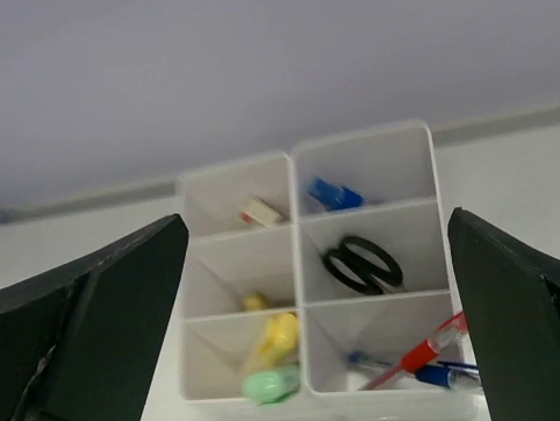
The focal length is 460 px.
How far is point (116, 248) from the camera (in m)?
0.111
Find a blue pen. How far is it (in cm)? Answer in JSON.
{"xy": [446, 377], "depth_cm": 24.6}
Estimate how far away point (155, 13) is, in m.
0.414
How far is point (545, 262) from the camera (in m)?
0.099
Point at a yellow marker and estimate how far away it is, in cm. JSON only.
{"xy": [274, 336], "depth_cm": 28.2}
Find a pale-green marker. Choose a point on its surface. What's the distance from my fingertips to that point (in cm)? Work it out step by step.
Where the fingertips would meet: pixel (316, 224), depth ≈ 14.9 cm
Pale-green marker: pixel (270, 384), depth ≈ 24.2 cm
Ahead = object depth − fingertip depth = 24.2 − 14.9 = 9.3 cm
Right of the fingertips ≈ -2.8 cm
Down from the fingertips ≈ 9.7 cm
Distance = √(ahead² + right² + down²) = √(9.3² + (-2.8)² + 9.7²) = 13.7 cm
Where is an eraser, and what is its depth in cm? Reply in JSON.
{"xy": [260, 212], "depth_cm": 35.6}
